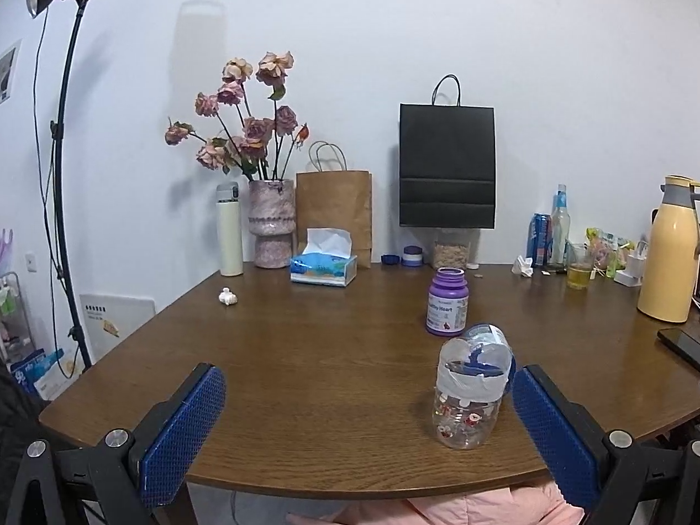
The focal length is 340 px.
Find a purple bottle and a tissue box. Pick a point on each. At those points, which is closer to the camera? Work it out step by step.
Purple bottle: pixel (448, 293), depth ≈ 50.2 cm
Tissue box: pixel (313, 268), depth ≈ 75.8 cm
Depths: 50.2 < 75.8
Closer: purple bottle
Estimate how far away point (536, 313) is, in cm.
61.0
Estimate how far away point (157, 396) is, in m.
0.32
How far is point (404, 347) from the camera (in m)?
0.49
